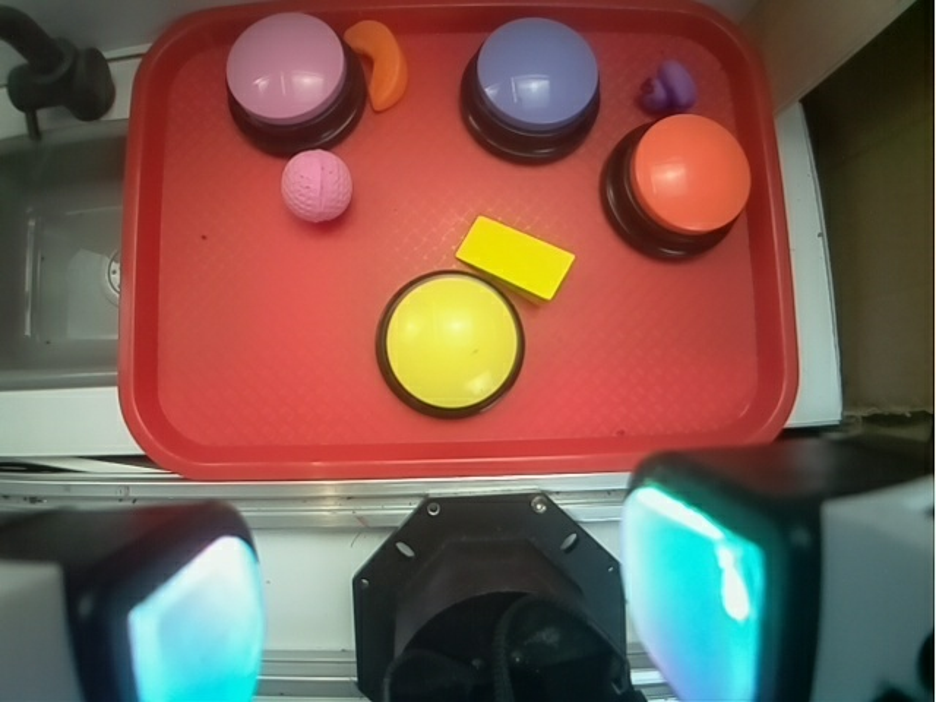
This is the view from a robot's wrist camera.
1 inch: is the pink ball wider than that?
Yes

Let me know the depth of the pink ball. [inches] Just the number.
10.6

